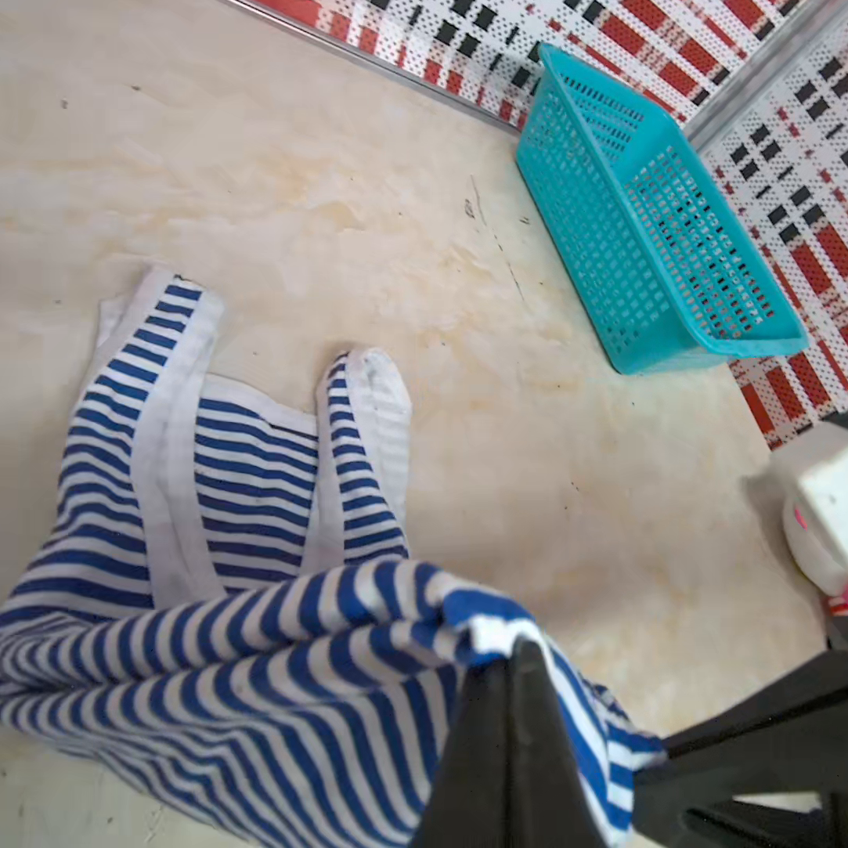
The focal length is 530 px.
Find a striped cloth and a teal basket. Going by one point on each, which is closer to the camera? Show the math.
Striped cloth: at (225, 640), depth ≈ 11.7 cm
Teal basket: at (674, 324), depth ≈ 44.7 cm
Depths: 11.7 < 44.7
Closer: striped cloth
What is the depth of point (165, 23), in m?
0.38
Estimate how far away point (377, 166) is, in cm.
45.1
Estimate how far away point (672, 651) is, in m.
0.39
